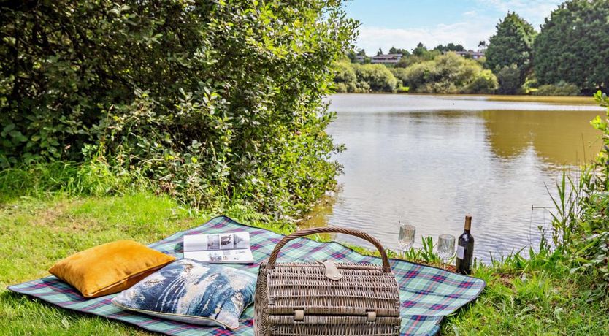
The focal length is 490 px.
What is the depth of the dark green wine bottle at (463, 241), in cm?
276.4
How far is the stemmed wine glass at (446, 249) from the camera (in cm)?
292.4
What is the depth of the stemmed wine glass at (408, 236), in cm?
300.8
